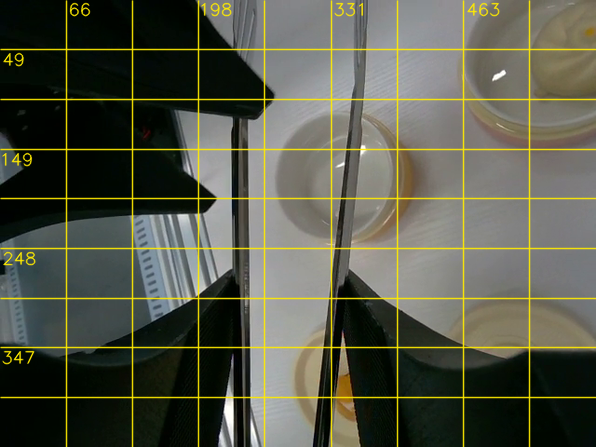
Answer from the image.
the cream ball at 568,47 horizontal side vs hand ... Right.
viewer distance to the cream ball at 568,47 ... 22.9 centimeters.
